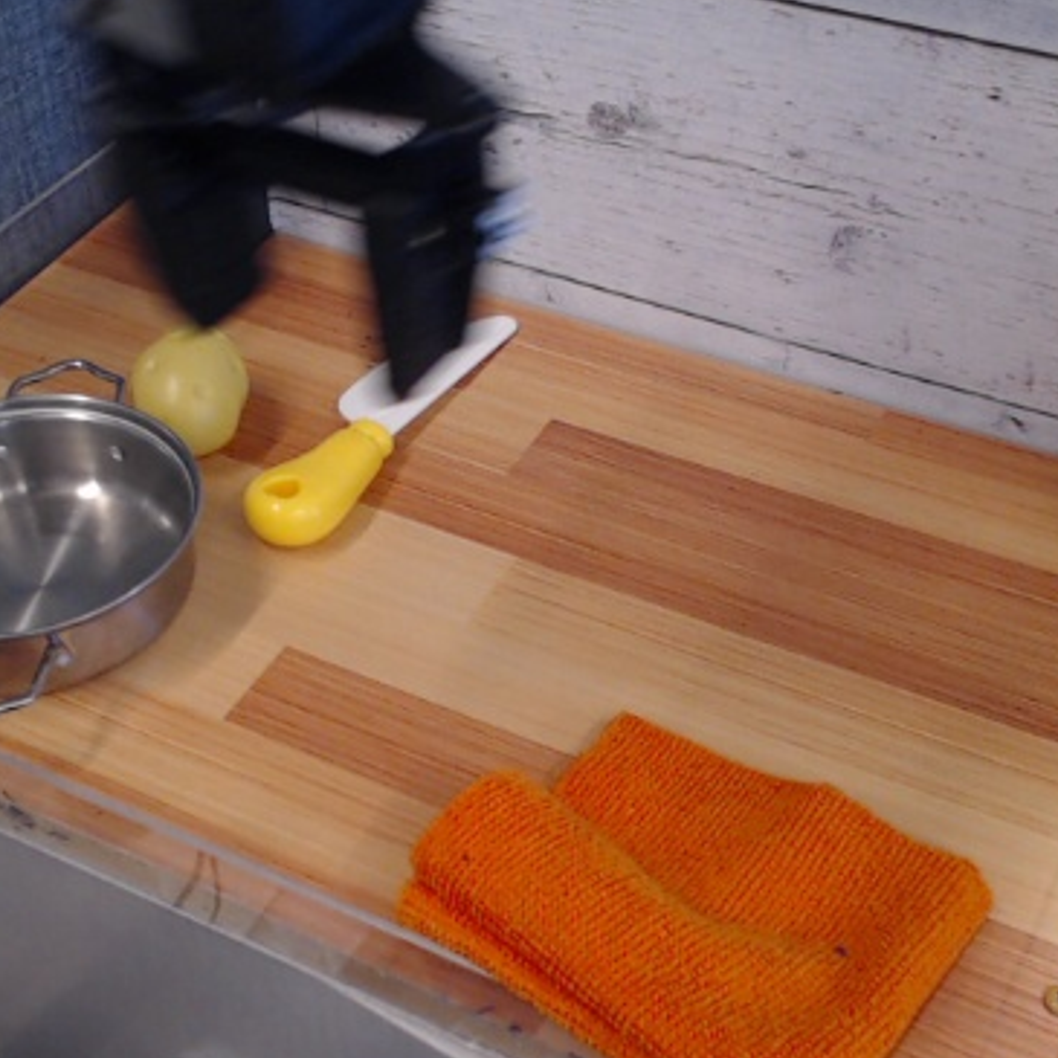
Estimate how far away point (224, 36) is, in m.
0.328
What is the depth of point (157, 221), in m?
0.373
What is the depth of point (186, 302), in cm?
39.0
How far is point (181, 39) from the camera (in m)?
0.348
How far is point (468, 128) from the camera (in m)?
0.318
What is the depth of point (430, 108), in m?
0.322
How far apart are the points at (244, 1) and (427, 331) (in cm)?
7.1
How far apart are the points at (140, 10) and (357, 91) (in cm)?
6.0
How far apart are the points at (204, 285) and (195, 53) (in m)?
0.063
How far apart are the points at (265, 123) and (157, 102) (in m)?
0.023
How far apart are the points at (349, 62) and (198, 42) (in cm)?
2.9
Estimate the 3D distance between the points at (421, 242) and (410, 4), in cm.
5.2
